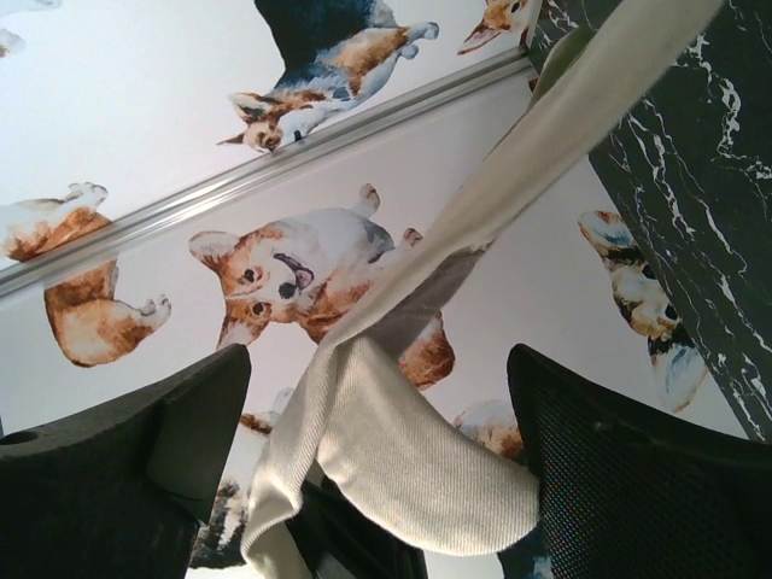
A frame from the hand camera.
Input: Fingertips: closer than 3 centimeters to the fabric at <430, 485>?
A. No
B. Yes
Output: A.
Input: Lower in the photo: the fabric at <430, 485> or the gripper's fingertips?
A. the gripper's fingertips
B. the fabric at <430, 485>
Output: B.
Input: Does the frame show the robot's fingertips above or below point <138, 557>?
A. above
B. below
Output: A.
